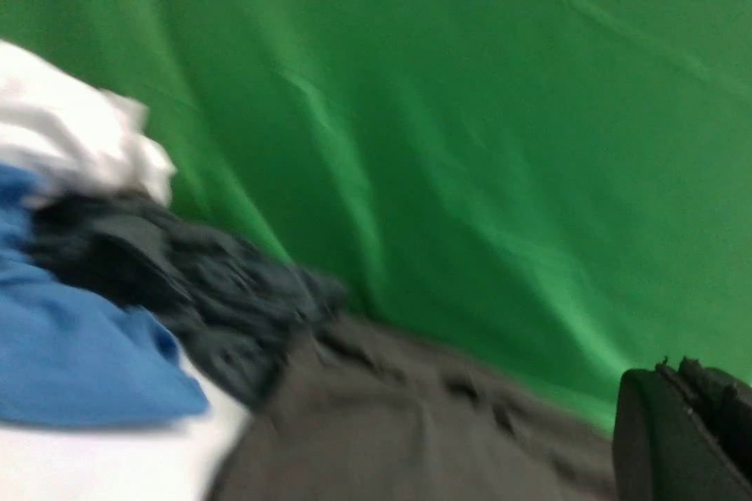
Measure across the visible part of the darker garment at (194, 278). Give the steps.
True span ≈ 21.7 cm
Opposite edges: (72, 196), (287, 340)
Span in the image = √((287 − 72)² + (340 − 196)²) = 259 px
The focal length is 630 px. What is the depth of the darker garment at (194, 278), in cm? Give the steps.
Distance from the camera = focal length × true span ÷ span in the image = 630 × 21.7 ÷ 259 = 52.8 cm
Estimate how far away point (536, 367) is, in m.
0.774
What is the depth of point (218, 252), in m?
0.578
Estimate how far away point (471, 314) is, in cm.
73.3
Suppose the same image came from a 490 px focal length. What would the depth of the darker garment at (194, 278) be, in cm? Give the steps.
Distance from the camera = focal length × true span ÷ span in the image = 490 × 21.7 ÷ 259 = 41.1 cm
